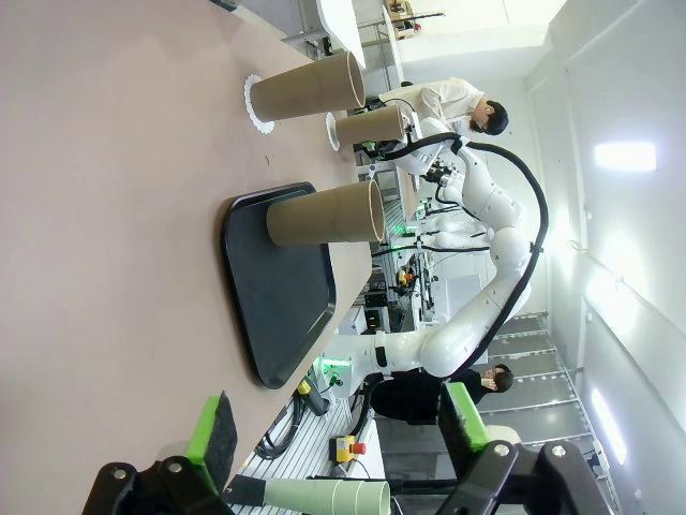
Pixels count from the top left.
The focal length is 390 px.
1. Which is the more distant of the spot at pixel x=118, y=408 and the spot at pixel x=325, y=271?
I'd go with the spot at pixel x=325, y=271.
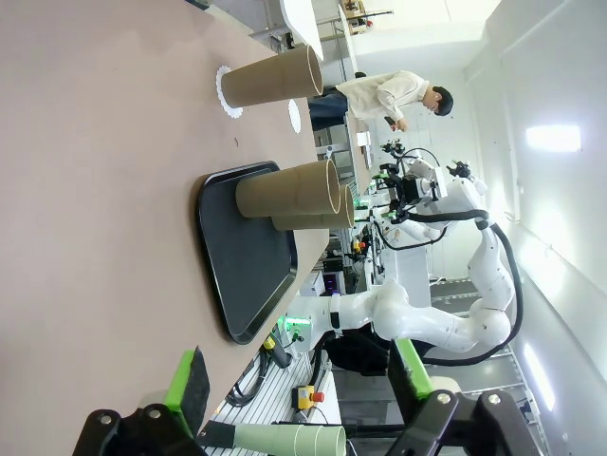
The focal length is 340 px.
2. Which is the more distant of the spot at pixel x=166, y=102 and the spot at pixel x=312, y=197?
I'd go with the spot at pixel x=312, y=197.
